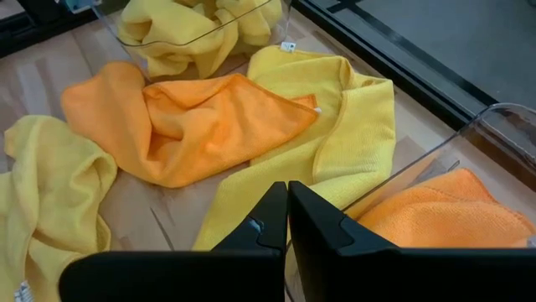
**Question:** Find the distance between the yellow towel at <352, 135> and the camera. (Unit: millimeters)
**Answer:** About 318 mm

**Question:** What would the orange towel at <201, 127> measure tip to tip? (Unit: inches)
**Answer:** About 11.3 in

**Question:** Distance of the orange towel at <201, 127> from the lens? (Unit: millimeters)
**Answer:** About 316 mm

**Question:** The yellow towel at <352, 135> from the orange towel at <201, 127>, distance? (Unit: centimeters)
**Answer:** About 17.5 cm

